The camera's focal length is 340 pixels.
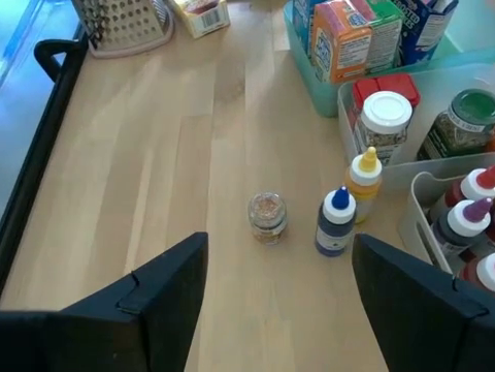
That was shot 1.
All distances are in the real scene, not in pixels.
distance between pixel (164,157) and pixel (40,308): 9.0 inches
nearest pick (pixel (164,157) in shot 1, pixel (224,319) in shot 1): pixel (224,319) in shot 1
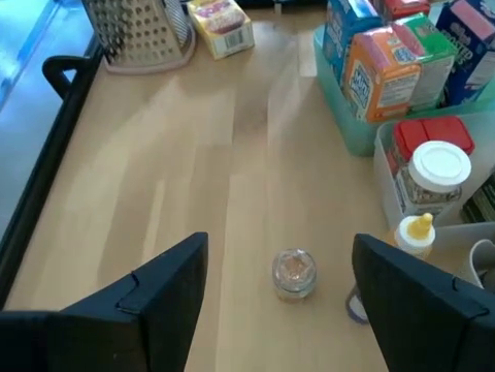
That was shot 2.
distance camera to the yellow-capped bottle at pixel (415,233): 9.9 inches
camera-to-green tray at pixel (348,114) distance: 15.5 inches
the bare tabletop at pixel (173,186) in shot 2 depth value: 16.5 inches
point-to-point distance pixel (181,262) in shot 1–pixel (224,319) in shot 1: 11.3 inches
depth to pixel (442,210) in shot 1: 12.4 inches
